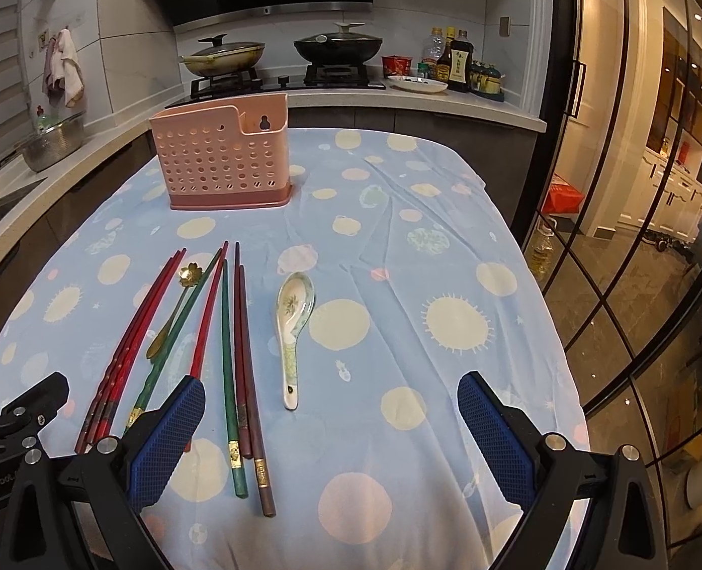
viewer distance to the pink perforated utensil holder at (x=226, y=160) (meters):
0.35
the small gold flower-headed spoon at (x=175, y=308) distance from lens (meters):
0.27
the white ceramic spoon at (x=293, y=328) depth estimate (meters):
0.26
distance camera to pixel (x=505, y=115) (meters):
0.79
